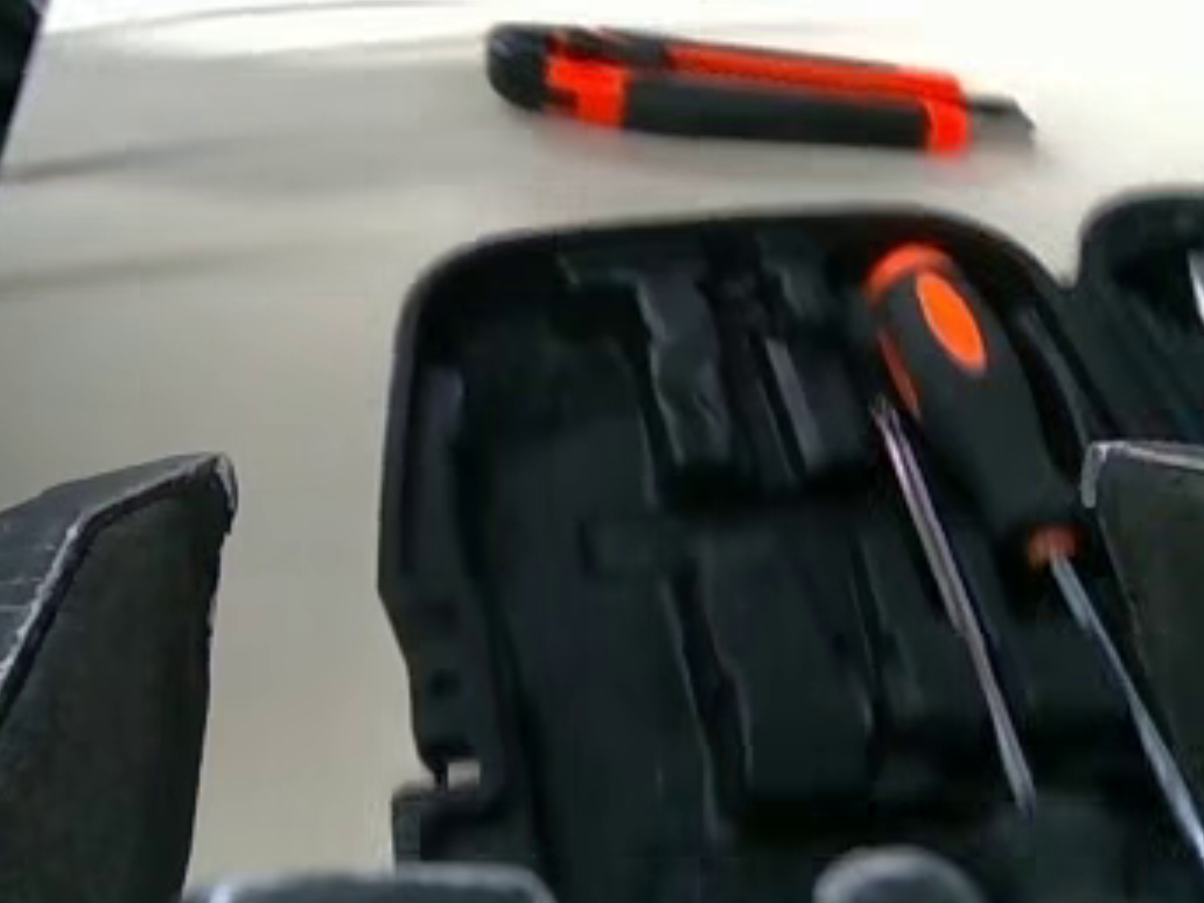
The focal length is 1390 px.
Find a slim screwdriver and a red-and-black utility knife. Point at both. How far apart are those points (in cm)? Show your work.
Slim screwdriver: at (957, 376), depth ≈ 27.5 cm
Red-and-black utility knife: at (614, 78), depth ≈ 38.0 cm
Offset across the image ≈ 10.9 cm
Depth offset = 38.0 − 27.5 = 10.5 cm
Distance = √(offset across the image² + depth offset²) = √(10.9² + 10.5²) = 15.1 cm
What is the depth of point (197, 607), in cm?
9.3
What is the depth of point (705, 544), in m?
0.252
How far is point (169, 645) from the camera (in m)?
0.086
